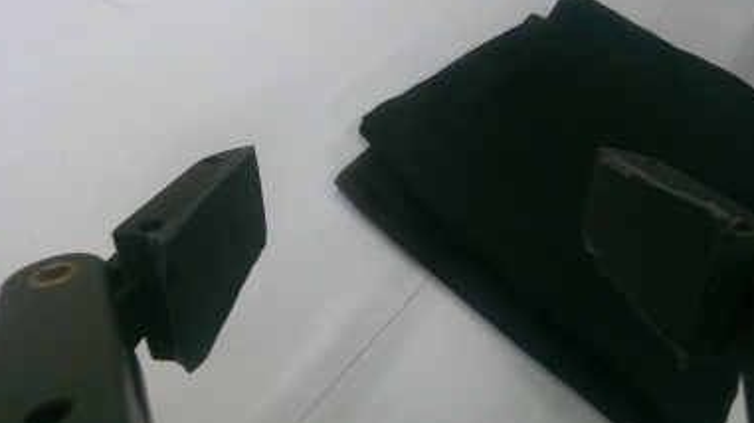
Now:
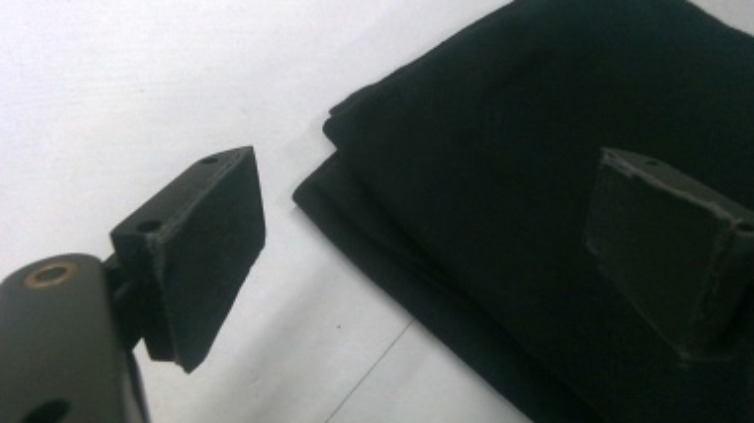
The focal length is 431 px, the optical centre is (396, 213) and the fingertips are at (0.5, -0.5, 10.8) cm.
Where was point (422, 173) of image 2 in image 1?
[437, 162]
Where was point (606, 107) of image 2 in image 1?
[584, 112]
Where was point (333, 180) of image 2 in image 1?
[367, 169]
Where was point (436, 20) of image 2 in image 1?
[445, 48]
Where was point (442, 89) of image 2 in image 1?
[451, 99]
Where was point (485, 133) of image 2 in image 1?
[486, 133]
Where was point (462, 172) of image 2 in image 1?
[468, 163]
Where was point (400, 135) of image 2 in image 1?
[419, 134]
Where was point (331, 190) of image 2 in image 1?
[366, 176]
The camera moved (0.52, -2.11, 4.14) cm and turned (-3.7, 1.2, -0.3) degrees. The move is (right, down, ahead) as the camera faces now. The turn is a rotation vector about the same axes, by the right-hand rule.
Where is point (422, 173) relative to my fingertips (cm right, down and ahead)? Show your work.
Same point in image 1: (437, 162)
Lens distortion: small
Corrected for the turn = (437, 162) rotated by (3.7, -1.2, 0.3) degrees = (429, 134)
Parallax in y = 134 − 173 = -39 px
Pixels from centre = 134 − 213 = -79 px
Depth = (focal length × move down − pixels from centre × move ahead) / parallax = (431 × (-2.11) − (-79) × 4.14) / (-39) = (-909.41 − (-327.06)) / (-39) = -582.35 / (-39) = 14.9 cm
Right of the camera = (x − centre x) × depth / focal length = (422 − 396) × 14.9 / 431 = 0.9 cm
Down from the camera = (y − centre y) × depth / focal length = (173 − 213) × 14.9 / 431 = -1.4 cm
From the fingertips = (right, down, depth) − fingertips = (0.9, -1.4, 14.9) − (0.5, -0.5, 10.8) = (0.4, -0.9, 4.1) cm
If I closed now, would that point be between the fingertips? no
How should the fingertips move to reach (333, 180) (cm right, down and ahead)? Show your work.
Same point in image 1: (367, 169)
Lens distortion: small
Corrected for the turn = (367, 169) rotated by (3.7, -1.2, 0.3) degrees = (358, 140)
Parallax in y = 140 − 180 = -40 px
Pixels from centre = 140 − 213 = -73 px
Depth = (focal length × move down − pixels from centre × move ahead) / parallax = (431 × (-2.11) − (-73) × 4.14) / (-40) = (-909.41 − (-302.22)) / (-40) = -607.19 / (-40) = 15.2 cm
Right of the camera = (x − centre x) × depth / focal length = (333 − 396) × 15.2 / 431 = -2.2 cm
Down from the camera = (y − centre y) × depth / focal length = (180 − 213) × 15.2 / 431 = -1.2 cm
From the fingertips = (right, down, depth) − fingertips = (-2.2, -1.2, 15.2) − (0.5, -0.5, 10.8) = (-2.7, -0.7, 4.4) cm
If I closed now, would that point be between the fingertips? no
